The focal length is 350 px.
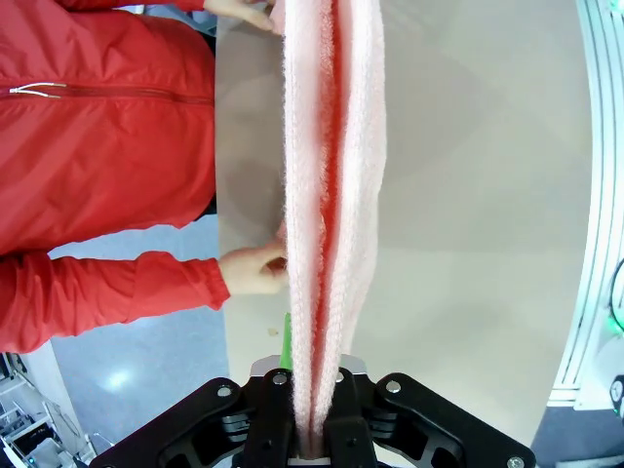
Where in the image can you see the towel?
(332, 195)

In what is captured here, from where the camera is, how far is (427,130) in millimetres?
457

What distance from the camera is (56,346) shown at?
2.518 metres

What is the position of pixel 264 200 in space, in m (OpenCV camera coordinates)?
(-0.075, -0.062, 0.559)

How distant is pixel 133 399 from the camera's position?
2.187m

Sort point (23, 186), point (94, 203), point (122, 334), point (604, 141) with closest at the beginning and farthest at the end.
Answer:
1. point (23, 186)
2. point (94, 203)
3. point (604, 141)
4. point (122, 334)

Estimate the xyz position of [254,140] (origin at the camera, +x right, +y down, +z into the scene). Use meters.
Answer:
(-0.091, -0.157, 0.546)

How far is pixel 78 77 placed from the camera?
0.323 m

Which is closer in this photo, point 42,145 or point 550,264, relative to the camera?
point 42,145

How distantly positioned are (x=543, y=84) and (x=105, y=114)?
1.915 feet

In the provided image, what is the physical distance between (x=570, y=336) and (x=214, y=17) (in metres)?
1.777

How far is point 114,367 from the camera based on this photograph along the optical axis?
2.188m

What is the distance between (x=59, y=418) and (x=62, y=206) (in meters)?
4.167

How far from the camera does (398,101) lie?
1.518ft

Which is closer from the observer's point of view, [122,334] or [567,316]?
[567,316]

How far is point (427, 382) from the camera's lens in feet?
1.724

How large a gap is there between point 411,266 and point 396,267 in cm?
2.3

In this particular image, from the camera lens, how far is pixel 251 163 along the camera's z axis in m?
0.555
